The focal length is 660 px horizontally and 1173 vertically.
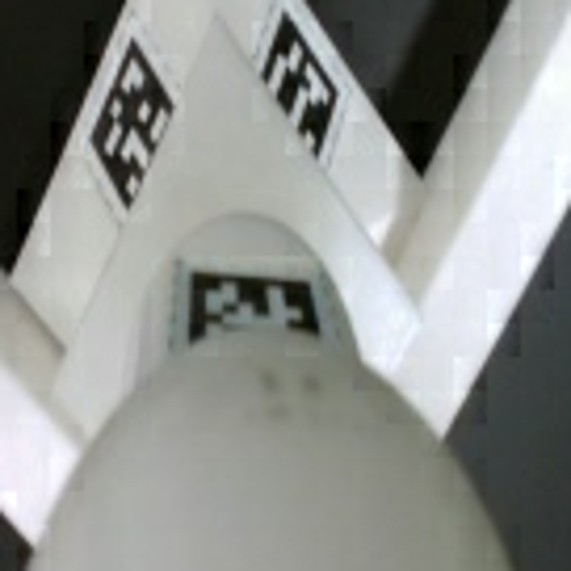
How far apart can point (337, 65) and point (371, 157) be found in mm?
17

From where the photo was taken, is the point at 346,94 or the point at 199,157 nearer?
the point at 199,157

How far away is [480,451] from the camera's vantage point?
0.725 ft

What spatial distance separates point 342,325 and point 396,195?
84 millimetres

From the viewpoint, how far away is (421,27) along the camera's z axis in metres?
0.195

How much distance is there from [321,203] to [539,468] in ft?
0.414

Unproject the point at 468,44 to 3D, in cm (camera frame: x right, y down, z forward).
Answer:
(5.2, -3.9, 19.8)

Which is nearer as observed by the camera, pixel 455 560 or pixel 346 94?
pixel 455 560

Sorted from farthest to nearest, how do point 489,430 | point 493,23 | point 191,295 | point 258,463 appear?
1. point 489,430
2. point 493,23
3. point 191,295
4. point 258,463

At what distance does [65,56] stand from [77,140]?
0.015m

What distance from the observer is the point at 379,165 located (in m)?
0.186

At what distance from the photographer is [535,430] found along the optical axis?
22.3 cm

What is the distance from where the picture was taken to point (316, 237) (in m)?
0.135

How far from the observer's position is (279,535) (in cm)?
4.5

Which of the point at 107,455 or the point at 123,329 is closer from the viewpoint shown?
the point at 107,455

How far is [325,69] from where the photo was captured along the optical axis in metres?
0.180

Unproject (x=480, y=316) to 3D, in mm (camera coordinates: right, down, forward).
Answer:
(50, 5, 178)

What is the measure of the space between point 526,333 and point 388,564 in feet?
0.586

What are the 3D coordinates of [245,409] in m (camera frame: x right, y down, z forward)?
(-0.003, 0.006, 0.055)

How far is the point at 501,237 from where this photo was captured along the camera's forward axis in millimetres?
175

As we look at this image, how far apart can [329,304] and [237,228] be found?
0.059 feet

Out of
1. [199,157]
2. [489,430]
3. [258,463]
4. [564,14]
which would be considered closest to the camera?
[258,463]

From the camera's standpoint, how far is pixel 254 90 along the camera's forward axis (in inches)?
5.06
